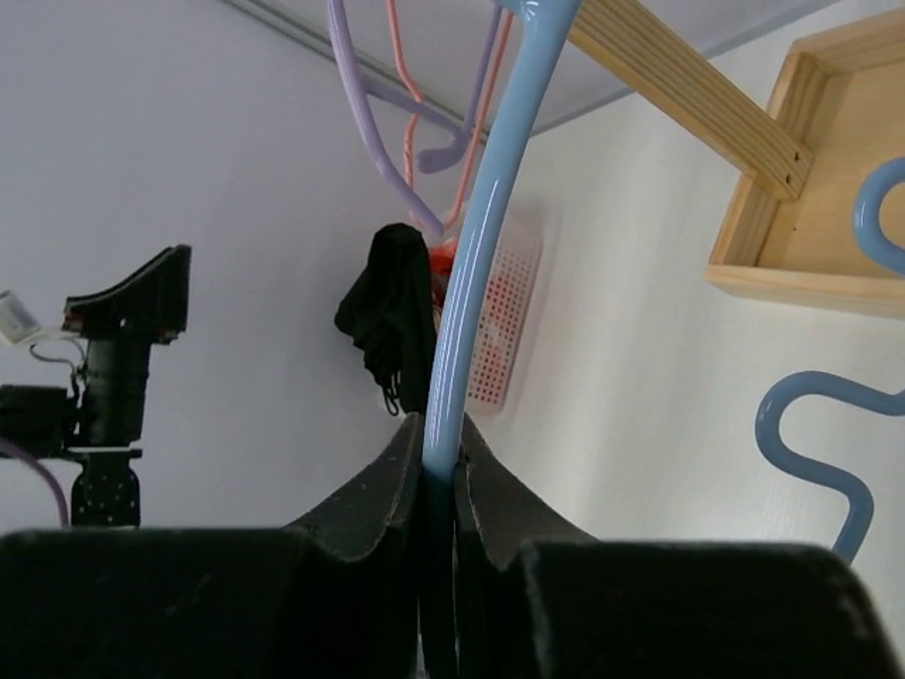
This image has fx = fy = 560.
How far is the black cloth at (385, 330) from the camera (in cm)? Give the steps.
Actual span ≈ 27.2 cm
Edges: (377, 234), (393, 414)
Apparent span = √((393 - 377)² + (414 - 234)²) = 181 px
Distance = focal length · actual span / apparent span = 560 · 27.2 / 181 = 84.2 cm
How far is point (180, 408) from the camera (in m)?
0.842
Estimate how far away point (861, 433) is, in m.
0.415
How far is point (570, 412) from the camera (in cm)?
69.1
